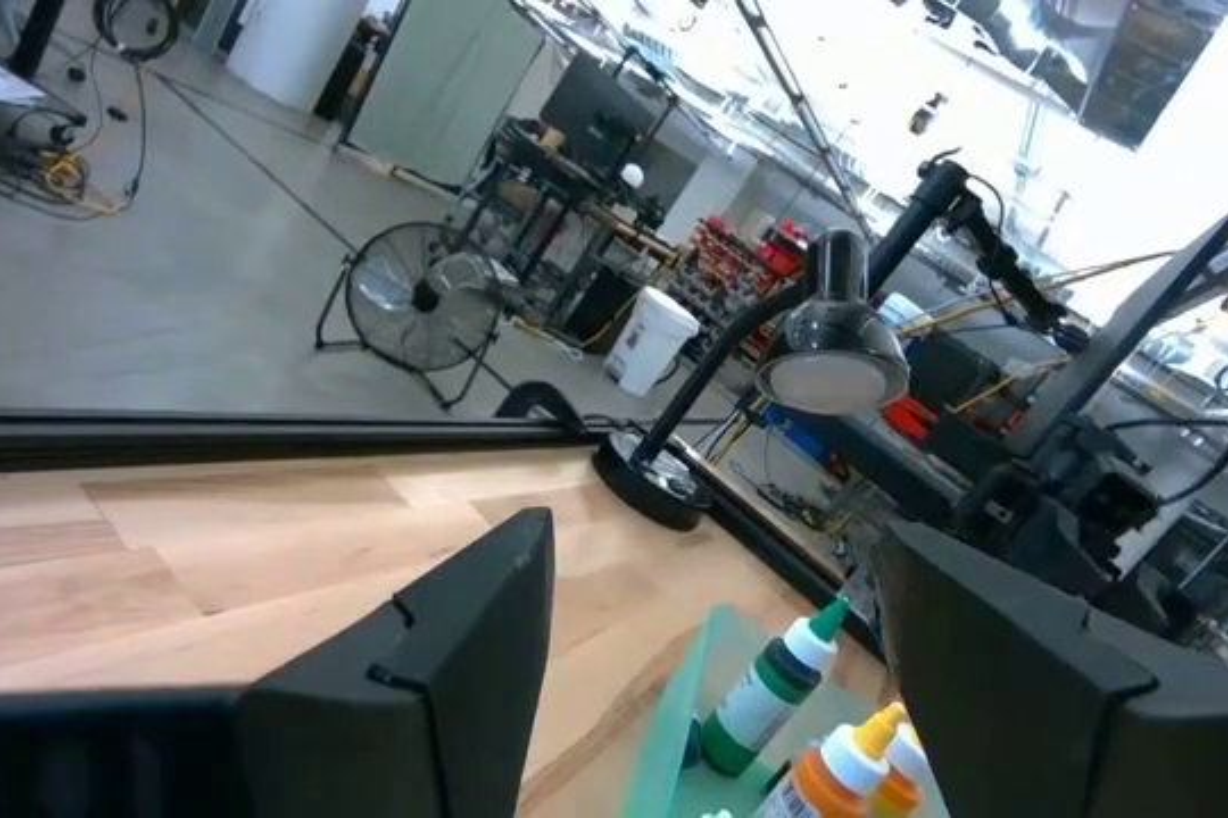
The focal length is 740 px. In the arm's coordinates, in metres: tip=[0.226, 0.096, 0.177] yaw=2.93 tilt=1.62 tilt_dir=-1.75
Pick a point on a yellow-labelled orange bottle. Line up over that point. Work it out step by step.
Yellow-labelled orange bottle: pixel (837, 773)
Spot straight below the gripper: below the image
Error right in the image ≈ 0.167 m
Error up in the image ≈ 0.170 m
Image right, in the arm's axes = (cos(yaw), sin(yaw)) = (cos(2.93), sin(2.93)) = (-0.978, 0.210)
Image up, in the arm's axes = (-sin(yaw), cos(yaw)) = (-0.210, -0.978)
Move = error right × image right + error up × image up = 0.167 × (-0.978, 0.210) + 0.170 × (-0.210, -0.978) = (-0.199, -0.131) m
Goal = tip + move = (0.226, 0.096) + (-0.199, -0.131) = (0.027, -0.035) m
Length of the move = √((-0.199)² + (-0.131)²) = 0.238 m
Lined up before moving (within 0.02 m)? 0.238 ≥ 0.02, so no
